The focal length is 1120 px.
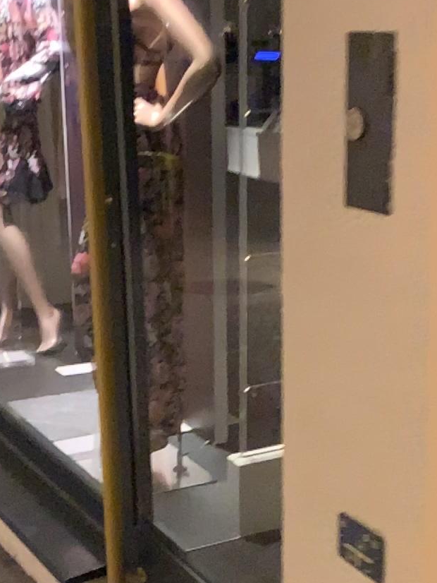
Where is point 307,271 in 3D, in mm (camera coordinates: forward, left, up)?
(1532, -121, 27)

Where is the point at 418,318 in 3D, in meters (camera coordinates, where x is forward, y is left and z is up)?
(1.32, -0.24, -0.03)

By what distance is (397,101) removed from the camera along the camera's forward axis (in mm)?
1333

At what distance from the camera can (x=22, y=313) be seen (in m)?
4.91

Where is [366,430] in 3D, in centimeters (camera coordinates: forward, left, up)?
(148, -20, -18)

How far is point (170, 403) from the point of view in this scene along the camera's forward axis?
2.72 metres

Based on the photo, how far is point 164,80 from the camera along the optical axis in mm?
2474

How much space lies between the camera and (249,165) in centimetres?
251

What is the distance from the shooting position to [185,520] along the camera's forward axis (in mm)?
3104

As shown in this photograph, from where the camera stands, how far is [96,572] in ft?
9.26

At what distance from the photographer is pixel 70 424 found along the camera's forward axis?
356 centimetres

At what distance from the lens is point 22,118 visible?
15.7 ft
